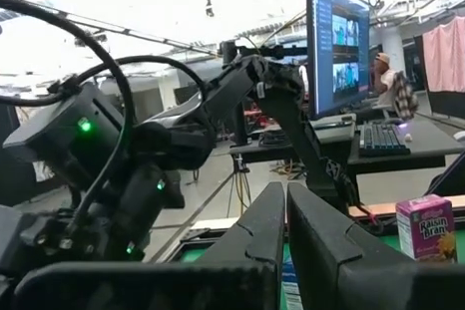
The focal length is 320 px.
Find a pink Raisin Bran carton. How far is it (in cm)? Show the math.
Pixel: (424, 212)
Endpoints: (398, 233), (453, 227)
Apparent size = √((453 − 398)² + (233 − 227)²) = 55 px
Physical size ≈ 8.3 cm
Distance = focal length × physical size / apparent size = 320 × 8.3 / 55 = 48.3 cm
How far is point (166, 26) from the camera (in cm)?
472.0
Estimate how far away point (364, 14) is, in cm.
135.4
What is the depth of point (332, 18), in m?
1.05
